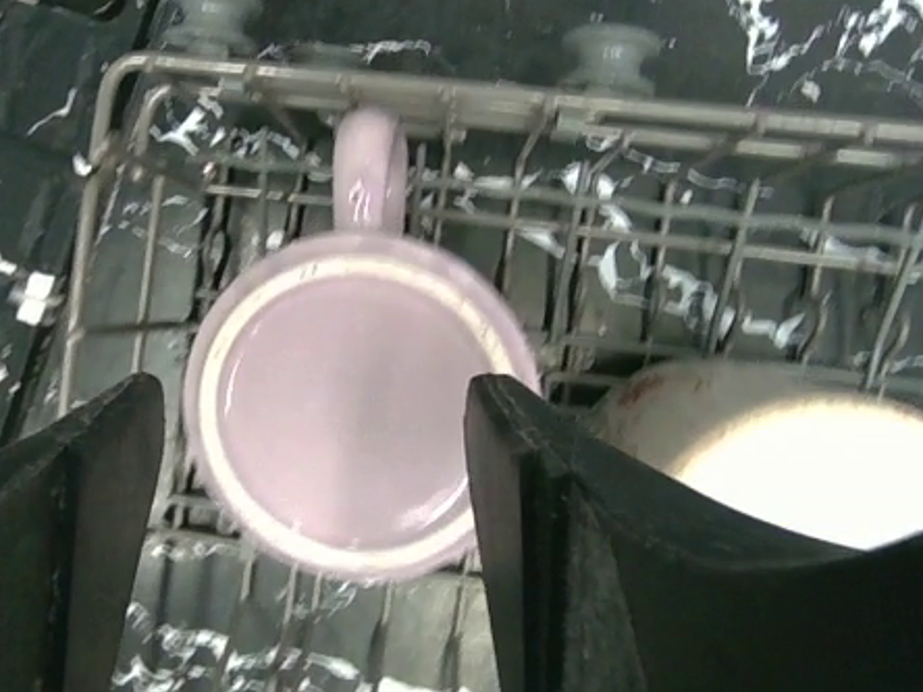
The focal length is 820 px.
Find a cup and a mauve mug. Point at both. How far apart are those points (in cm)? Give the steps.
Cup: at (845, 466), depth ≈ 19.2 cm
Mauve mug: at (337, 356), depth ≈ 22.8 cm
Difference in the image plane ≈ 12.3 cm
Depth difference = 22.8 − 19.2 = 3.6 cm
Distance = √(difference in the image plane² + depth difference²) = √(12.3² + 3.6²) = 12.8 cm
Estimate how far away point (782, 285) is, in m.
0.313
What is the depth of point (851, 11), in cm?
31.2
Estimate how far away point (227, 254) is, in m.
0.337
